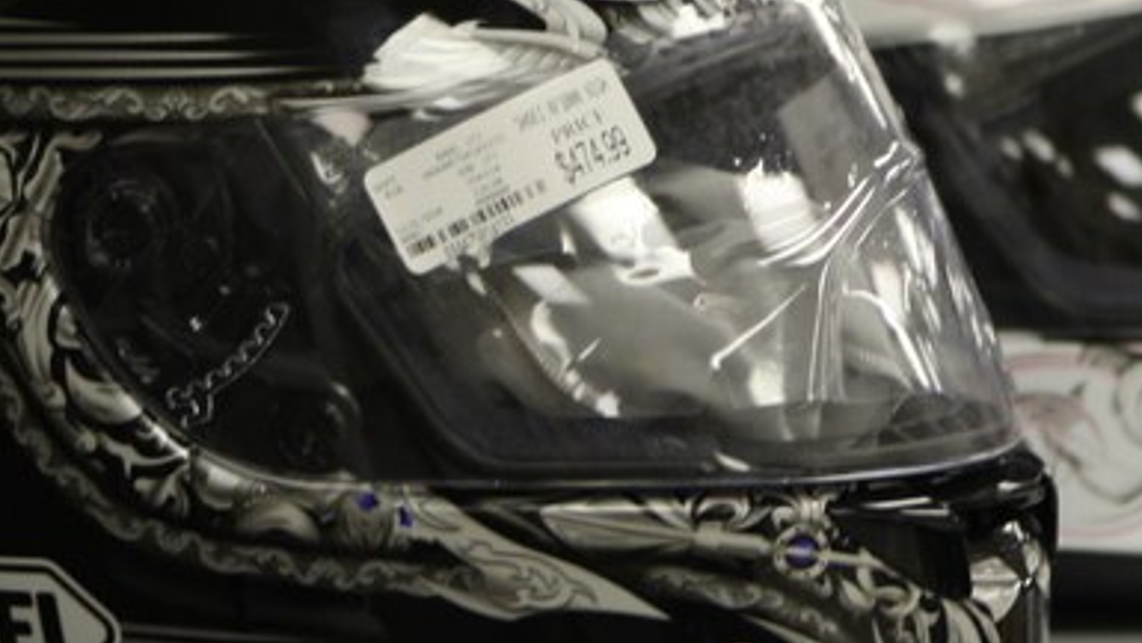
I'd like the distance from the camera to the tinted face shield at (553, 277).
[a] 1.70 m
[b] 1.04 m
a

